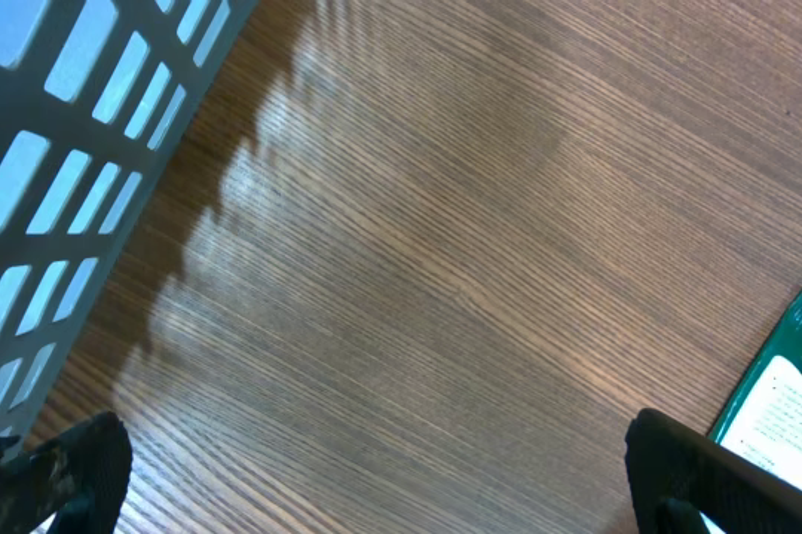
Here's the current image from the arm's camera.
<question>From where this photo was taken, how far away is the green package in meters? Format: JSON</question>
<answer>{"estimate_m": 0.236}</answer>
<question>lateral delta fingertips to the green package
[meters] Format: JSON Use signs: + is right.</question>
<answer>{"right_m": 0.200}</answer>
